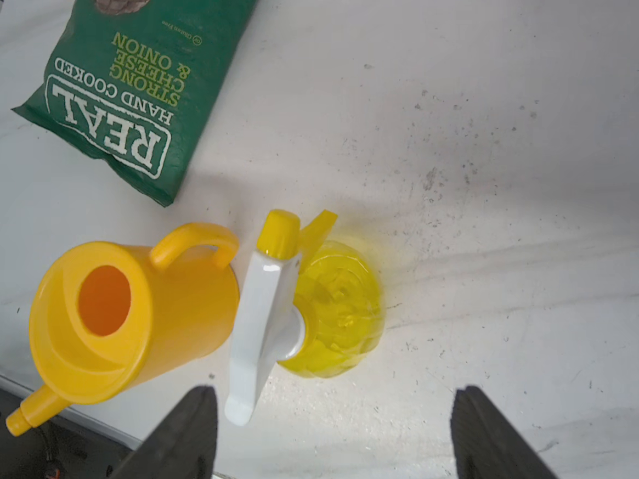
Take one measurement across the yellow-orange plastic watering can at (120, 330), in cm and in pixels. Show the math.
Real span ≈ 9.2 cm
Endpoints: (85, 243), (142, 381)
Span in the image = sqrt((142 - 85)^2 + (381 - 243)^2) = 149 px
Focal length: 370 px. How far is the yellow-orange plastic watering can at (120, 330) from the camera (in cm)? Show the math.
Depth = focal length * real span / span in the image = 370 * 9.2 / 149 = 22.8 cm
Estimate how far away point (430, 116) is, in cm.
32.5
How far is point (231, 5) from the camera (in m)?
0.35
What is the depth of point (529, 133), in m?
0.30
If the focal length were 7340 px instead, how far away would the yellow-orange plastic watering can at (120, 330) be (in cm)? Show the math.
Depth = focal length * real span / span in the image = 7340 * 9.2 / 149 = 453.2 cm
